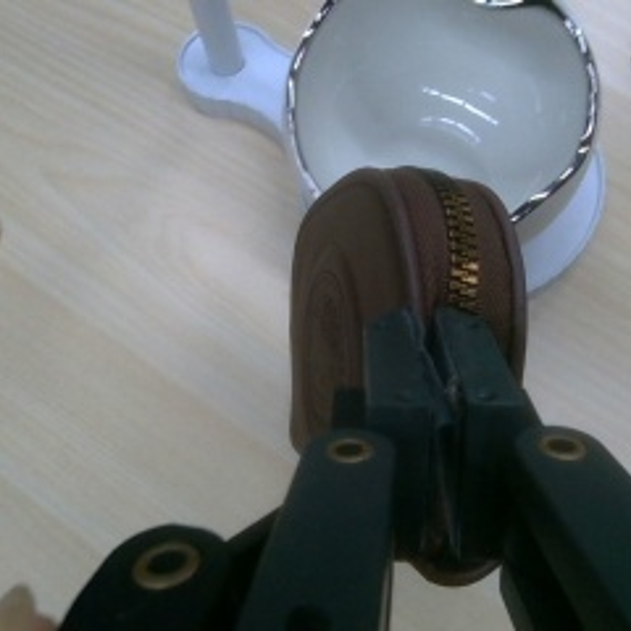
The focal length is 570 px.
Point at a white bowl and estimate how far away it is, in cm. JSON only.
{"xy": [440, 85], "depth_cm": 27.9}
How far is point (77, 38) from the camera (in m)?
0.350
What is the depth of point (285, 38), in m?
0.353
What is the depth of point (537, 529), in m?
0.064
